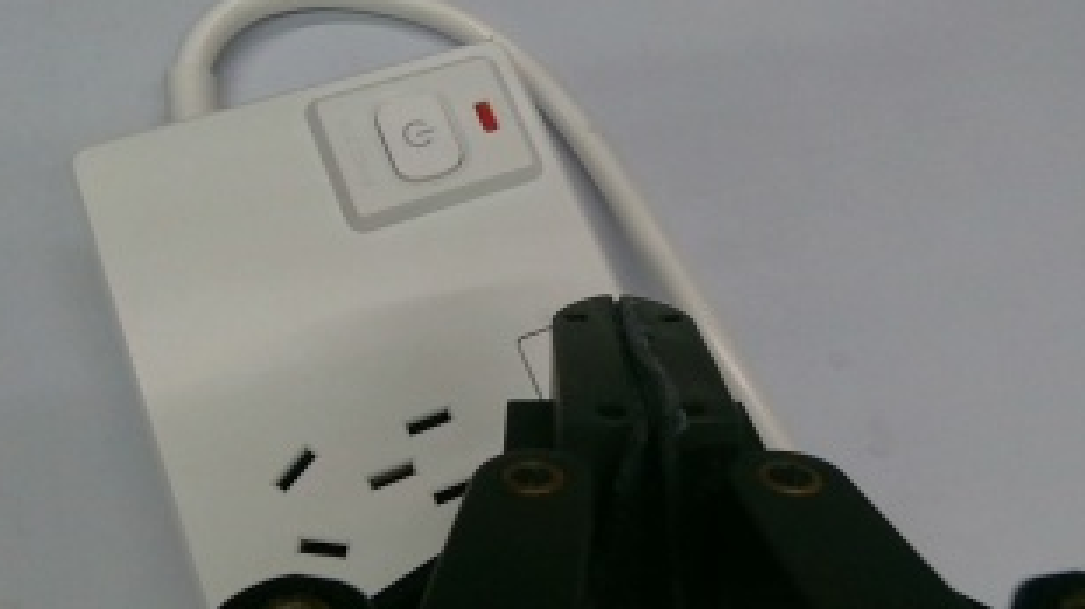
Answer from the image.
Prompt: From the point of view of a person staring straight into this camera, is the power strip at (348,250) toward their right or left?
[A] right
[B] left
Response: A

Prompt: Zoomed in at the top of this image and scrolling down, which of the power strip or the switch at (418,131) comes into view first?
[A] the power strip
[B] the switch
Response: B

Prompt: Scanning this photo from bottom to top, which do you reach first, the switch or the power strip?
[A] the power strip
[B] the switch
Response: A

